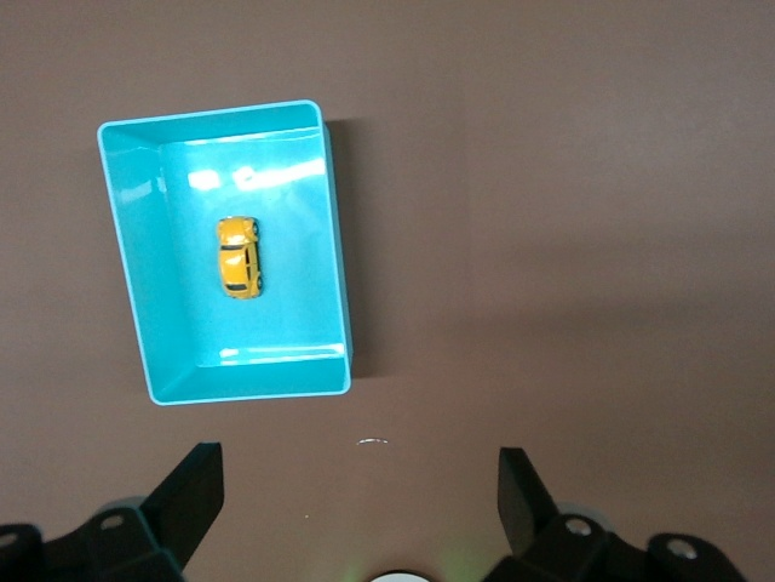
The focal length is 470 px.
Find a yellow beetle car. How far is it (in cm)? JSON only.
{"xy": [237, 230], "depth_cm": 58.3}
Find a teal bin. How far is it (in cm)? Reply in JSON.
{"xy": [189, 170], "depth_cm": 59.5}
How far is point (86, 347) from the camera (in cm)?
64.6
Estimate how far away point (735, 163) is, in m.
0.575
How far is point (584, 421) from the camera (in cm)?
64.8
